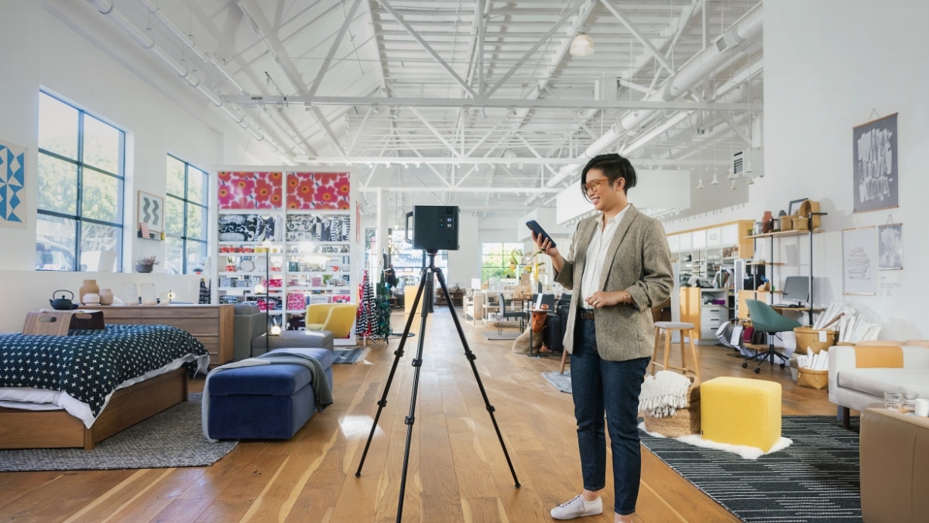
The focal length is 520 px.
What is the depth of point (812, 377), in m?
5.496
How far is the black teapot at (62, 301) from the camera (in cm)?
515.6
